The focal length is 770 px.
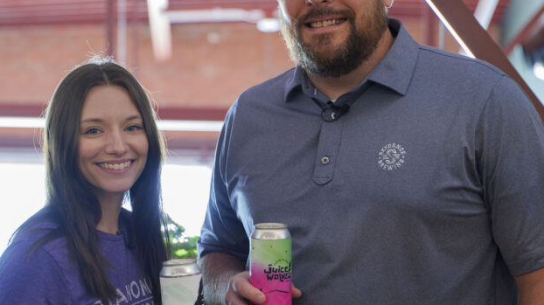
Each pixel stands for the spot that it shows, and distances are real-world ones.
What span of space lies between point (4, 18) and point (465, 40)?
37.6 ft

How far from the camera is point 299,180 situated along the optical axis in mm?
1533

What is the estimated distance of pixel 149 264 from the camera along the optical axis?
164 cm

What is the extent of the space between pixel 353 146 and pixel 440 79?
217 mm

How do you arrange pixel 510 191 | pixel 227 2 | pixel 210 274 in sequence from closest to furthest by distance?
pixel 510 191 < pixel 210 274 < pixel 227 2

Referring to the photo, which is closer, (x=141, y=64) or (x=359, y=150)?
(x=359, y=150)

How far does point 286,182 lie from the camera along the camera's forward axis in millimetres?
1553

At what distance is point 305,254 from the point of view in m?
1.51

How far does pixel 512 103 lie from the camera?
1.42 metres

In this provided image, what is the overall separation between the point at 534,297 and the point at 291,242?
45 centimetres

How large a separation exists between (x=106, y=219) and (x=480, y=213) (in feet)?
2.50

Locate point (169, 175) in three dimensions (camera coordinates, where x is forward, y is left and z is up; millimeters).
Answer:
(1968, 264, -58)

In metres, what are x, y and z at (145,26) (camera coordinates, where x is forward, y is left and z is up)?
(12.49, 2.06, 2.06)

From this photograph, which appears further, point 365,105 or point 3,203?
point 3,203

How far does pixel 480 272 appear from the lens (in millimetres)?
1461

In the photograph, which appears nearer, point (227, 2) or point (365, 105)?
point (365, 105)

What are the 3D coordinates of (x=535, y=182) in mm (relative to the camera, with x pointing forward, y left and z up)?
(1378, -464, -52)

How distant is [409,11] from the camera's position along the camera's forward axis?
11.9 metres

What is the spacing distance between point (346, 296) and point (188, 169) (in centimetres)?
998

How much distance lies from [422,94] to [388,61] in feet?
0.34

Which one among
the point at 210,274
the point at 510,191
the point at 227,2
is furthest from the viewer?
the point at 227,2

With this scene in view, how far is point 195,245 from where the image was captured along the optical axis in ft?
7.67

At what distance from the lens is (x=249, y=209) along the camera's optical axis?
1599 mm
